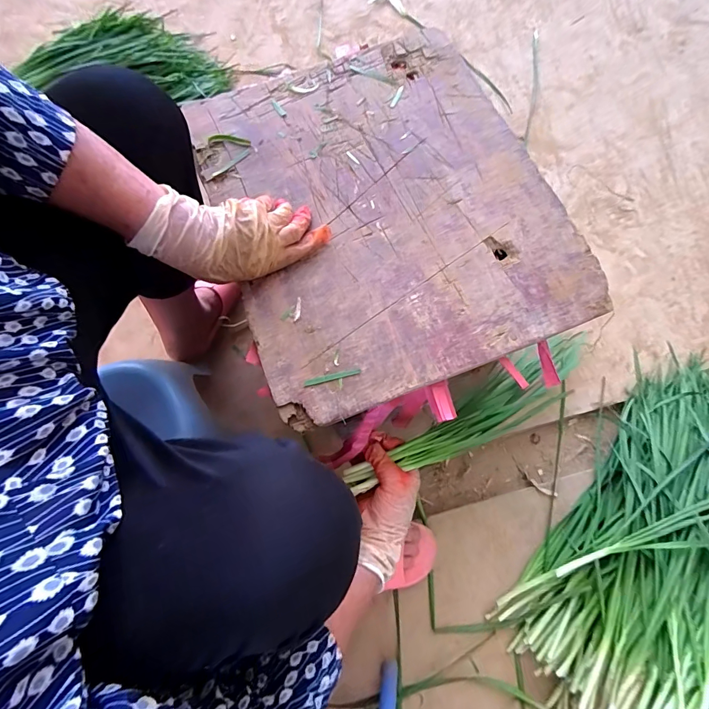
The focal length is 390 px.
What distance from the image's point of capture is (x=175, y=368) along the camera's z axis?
61.2 cm

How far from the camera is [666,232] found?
30.10 inches

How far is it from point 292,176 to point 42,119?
26.1cm

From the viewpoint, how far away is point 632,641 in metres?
0.502

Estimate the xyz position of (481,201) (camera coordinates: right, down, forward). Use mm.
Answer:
(157, -190, 467)

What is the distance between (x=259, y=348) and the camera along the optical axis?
1.418 ft

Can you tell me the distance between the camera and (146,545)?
24.0 cm

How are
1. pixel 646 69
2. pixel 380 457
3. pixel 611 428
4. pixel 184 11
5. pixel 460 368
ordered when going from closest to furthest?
1. pixel 460 368
2. pixel 380 457
3. pixel 611 428
4. pixel 646 69
5. pixel 184 11

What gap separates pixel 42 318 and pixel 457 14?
1.170 m

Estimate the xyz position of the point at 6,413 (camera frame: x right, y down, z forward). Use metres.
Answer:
(-0.190, 0.031, 0.222)

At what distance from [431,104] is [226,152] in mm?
284

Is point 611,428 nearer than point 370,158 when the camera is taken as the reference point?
No

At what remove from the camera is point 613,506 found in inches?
24.30

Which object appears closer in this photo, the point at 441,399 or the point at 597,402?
the point at 441,399

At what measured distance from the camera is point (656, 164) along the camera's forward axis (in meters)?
0.799

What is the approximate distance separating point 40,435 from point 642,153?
110.0cm

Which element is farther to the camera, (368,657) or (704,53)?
(704,53)

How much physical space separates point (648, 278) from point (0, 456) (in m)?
0.951

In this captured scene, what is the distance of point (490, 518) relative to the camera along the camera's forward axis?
64.5cm

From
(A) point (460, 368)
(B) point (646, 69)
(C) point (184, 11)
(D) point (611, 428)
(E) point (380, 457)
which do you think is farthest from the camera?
(C) point (184, 11)

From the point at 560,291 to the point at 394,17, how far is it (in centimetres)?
94.9

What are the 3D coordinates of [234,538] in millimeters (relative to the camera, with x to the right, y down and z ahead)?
(-68, 104, 233)

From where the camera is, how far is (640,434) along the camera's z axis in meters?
0.643
